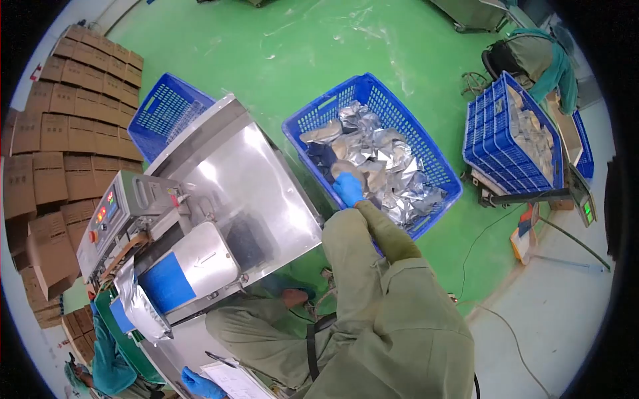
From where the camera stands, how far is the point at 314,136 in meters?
0.857

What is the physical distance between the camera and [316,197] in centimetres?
104.1

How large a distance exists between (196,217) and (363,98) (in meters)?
0.815

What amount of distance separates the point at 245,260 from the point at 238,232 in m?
0.087

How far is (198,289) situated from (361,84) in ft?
2.916

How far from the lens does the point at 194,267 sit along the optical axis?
0.434 metres

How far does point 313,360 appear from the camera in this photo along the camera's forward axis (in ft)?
1.507

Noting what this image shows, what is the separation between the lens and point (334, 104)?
748 mm

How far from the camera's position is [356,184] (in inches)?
26.28

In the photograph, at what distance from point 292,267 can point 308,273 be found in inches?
3.27

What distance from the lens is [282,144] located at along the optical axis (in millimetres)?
1042

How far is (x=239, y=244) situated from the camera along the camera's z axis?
57.2cm

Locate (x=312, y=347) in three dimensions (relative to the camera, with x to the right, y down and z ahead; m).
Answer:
(0.012, 0.411, 0.504)

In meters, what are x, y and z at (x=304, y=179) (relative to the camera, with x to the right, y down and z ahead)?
(-0.016, -0.145, 1.034)

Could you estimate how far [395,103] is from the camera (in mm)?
643

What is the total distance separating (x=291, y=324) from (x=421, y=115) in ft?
4.593

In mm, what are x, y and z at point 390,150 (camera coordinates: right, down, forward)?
(333, -233, 760)
